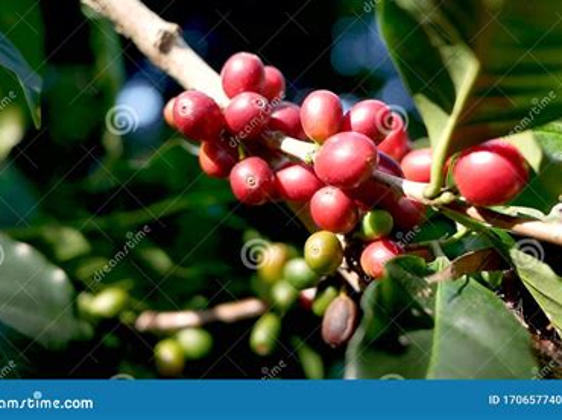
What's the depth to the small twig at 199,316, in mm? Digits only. 418
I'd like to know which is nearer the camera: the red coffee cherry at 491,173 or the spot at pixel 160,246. red coffee cherry at 491,173
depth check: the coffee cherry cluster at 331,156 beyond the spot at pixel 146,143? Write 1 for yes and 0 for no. 0
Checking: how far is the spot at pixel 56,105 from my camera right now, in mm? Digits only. 439
